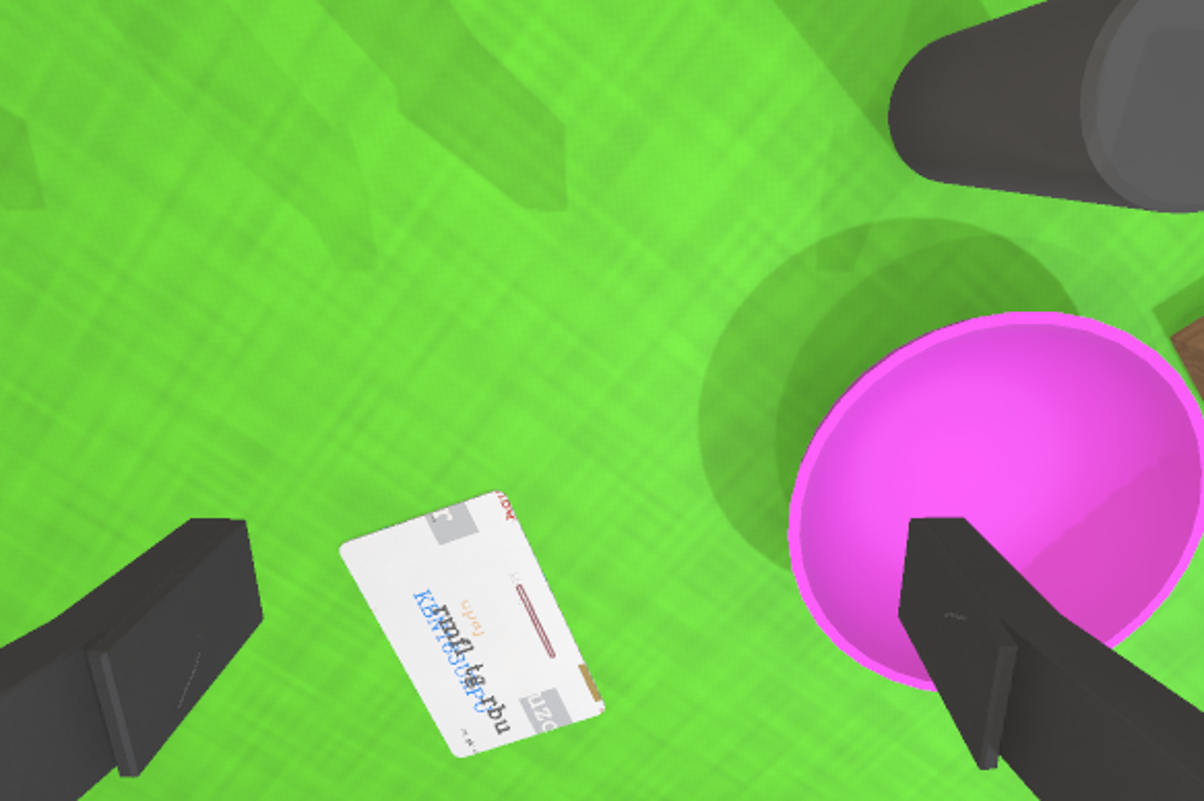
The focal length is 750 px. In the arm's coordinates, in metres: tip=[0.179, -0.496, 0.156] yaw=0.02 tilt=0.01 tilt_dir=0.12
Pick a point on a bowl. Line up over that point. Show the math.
Bowl: at (1012, 459)
Going straight down, the gripper lands at: (607, 384)
Offset right in the image ~ 0.118 m
Offset up in the image ~ -0.021 m
Image right, in the arm's axes = (cos(yaw), sin(yaw)) = (cos(0.02), sin(0.02)) = (1.000, 0.020)
Image up, in the arm's axes = (-sin(yaw), cos(yaw)) = (-0.020, 1.000)
Move = offset right * image right + offset up * image up = 0.118 * (1.000, 0.020) + (-0.021) * (-0.020, 1.000) = (0.118, -0.019) m
New position = tip + move = (0.179, -0.496) + (0.118, -0.019) = (0.297, -0.515) m
Length of the move = sqrt(0.118**2 + (-0.019)**2) = 0.120 m
Lined up before moving (within 0.02 m)? 0.120 >= 0.02, so no
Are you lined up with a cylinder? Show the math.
Cylinder: at (1126, 87)
Going straight down, the gripper lands at: (607, 384)
Offset right in the image ~ 0.078 m
Offset up in the image ~ 0.073 m
Image right, in the arm's axes = (cos(yaw), sin(yaw)) = (cos(0.02), sin(0.02)) = (1.000, 0.020)
Image up, in the arm's axes = (-sin(yaw), cos(yaw)) = (-0.020, 1.000)
Move = offset right * image right + offset up * image up = 0.078 * (1.000, 0.020) + 0.073 * (-0.020, 1.000) = (0.077, 0.075) m
New position = tip + move = (0.179, -0.496) + (0.077, 0.075) = (0.256, -0.421) m
Length of the move = sqrt(0.077**2 + 0.075**2) = 0.107 m
Lined up (within 0.02 m)? 0.107 >= 0.02, so no
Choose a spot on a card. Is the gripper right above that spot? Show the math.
Card: at (473, 624)
Going straight down, the gripper lands at: (607, 384)
Offset right in the image ~ -0.042 m
Offset up in the image ~ -0.078 m
Image right, in the arm's axes = (cos(yaw), sin(yaw)) = (cos(0.02), sin(0.02)) = (1.000, 0.020)
Image up, in the arm's axes = (-sin(yaw), cos(yaw)) = (-0.020, 1.000)
Move = offset right * image right + offset up * image up = -0.042 * (1.000, 0.020) + (-0.078) * (-0.020, 1.000) = (-0.040, -0.079) m
New position = tip + move = (0.179, -0.496) + (-0.040, -0.079) = (0.139, -0.575) m
Length of the move = sqrt((-0.040)**2 + (-0.079)**2) = 0.089 m
Lined up (within 0.02 m)? 0.089 >= 0.02, so no
